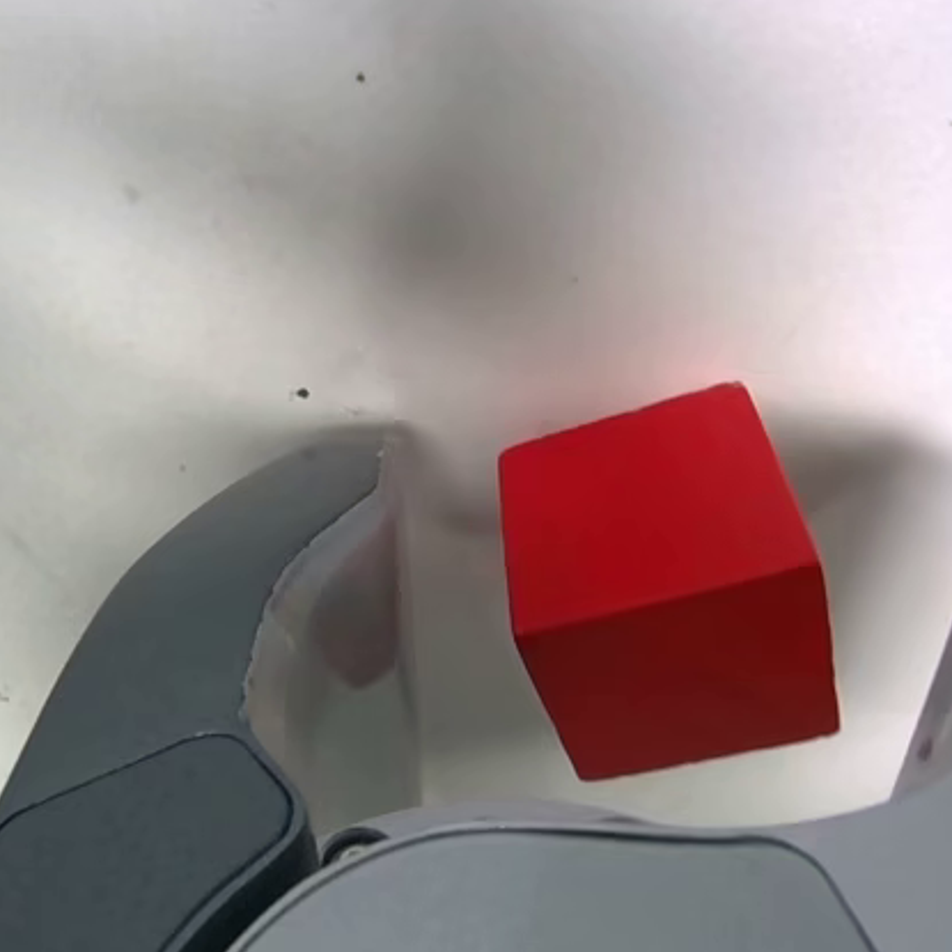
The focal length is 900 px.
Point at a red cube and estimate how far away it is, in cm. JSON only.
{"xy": [666, 592], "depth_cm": 11.2}
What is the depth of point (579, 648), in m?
0.117
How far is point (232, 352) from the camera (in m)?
0.135
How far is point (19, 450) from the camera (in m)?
0.149
